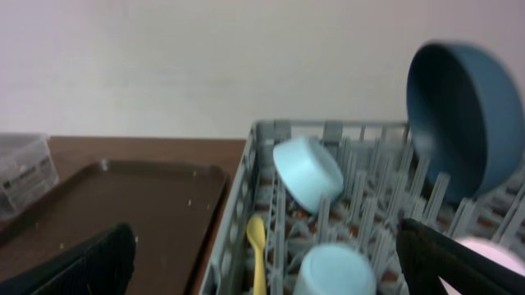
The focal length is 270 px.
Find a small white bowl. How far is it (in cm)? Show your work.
Position in the image: (307, 167)
Edge pixels: (287, 141), (327, 197)
Size in pixels = √((327 - 287)² + (197 - 141)²) = 69 px
Physical size ≈ 9.7 cm
Distance = focal length · physical size / size in pixels = 270 · 9.7 / 69 = 38.0 cm
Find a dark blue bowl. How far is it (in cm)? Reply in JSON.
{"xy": [463, 102], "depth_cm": 34.9}
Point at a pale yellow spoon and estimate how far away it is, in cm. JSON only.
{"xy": [256, 234], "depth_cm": 34.9}
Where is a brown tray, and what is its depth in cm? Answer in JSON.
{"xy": [157, 196], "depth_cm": 46.4}
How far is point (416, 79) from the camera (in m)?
0.392
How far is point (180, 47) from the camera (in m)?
0.567
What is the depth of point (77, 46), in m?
0.587
